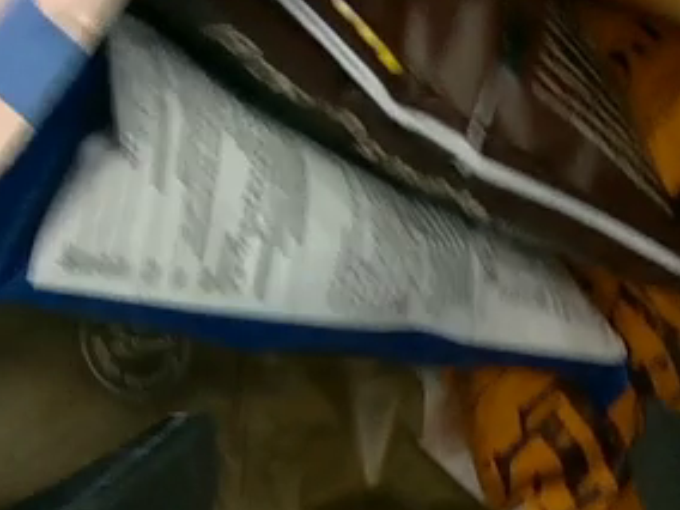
- Measure the blue-and-white packet at x=288, y=216 to the point at x=362, y=468, straight line. In millimetres, please.
- The straight-line distance between the blue-and-white packet at x=288, y=216 and the point at x=362, y=468 is 105 millimetres.
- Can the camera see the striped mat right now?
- nope
